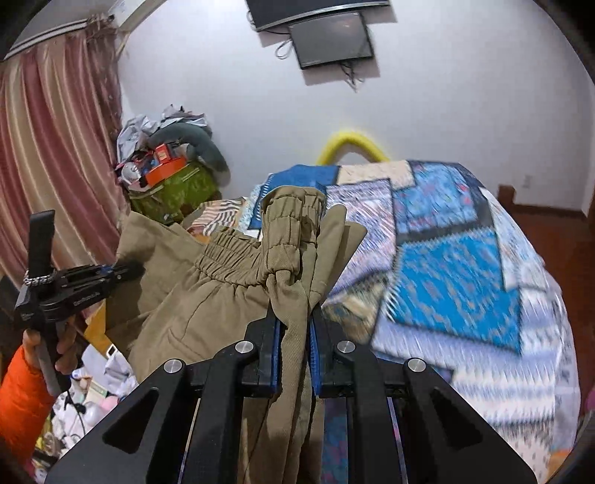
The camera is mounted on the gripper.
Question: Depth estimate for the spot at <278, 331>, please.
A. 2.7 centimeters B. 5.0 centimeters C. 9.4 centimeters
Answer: C

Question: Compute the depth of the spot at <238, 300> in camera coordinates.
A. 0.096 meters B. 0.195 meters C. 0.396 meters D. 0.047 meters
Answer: B

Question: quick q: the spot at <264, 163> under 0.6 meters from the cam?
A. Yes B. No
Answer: B

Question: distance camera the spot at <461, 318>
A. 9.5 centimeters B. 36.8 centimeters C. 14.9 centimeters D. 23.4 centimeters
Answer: D

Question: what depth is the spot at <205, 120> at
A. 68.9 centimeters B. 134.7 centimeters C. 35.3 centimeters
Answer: B

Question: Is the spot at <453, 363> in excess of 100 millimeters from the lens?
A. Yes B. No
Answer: A

